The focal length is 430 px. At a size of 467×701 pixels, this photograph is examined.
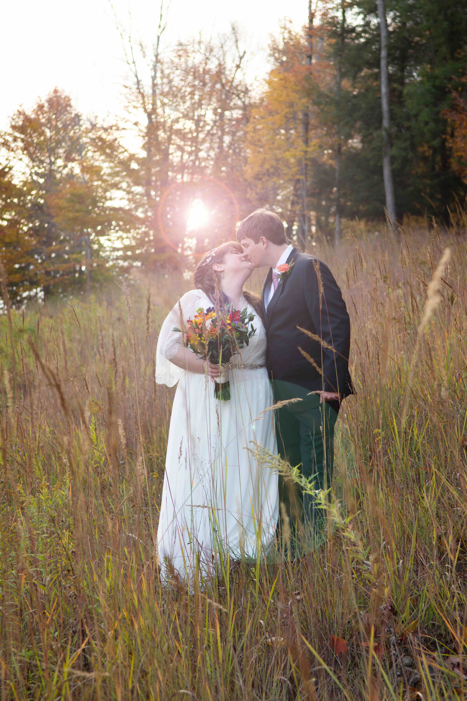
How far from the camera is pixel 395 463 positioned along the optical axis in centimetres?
244

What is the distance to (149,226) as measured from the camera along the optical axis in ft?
48.2

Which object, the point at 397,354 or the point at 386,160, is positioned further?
the point at 386,160

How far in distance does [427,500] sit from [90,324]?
22.6 ft

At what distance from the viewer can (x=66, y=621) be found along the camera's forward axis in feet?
5.85

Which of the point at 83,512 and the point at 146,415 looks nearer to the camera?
the point at 83,512

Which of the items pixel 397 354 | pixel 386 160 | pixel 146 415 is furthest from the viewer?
pixel 386 160

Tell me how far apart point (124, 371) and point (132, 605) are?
9.43ft

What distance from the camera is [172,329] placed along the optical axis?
2652 millimetres

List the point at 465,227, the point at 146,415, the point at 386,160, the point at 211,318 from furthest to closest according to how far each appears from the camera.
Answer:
the point at 386,160, the point at 465,227, the point at 146,415, the point at 211,318

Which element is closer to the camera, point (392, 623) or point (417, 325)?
point (392, 623)

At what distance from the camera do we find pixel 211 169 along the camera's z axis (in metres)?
14.8

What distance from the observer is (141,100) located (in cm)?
1478

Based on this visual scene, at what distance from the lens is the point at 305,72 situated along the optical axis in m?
15.2

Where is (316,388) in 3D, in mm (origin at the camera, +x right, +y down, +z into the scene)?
(504, 231, 2633)

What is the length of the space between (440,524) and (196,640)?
1210mm

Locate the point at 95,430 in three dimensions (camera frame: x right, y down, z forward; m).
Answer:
(-1.12, 0.65, 3.53)

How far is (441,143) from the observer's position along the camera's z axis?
45.3 ft

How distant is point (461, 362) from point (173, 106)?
605 inches

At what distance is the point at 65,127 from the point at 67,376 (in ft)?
61.3

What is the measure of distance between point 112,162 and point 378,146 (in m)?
8.67

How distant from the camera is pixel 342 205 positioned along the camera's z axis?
53.5ft

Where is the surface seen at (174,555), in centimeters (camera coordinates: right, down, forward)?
(-33, 114, 242)
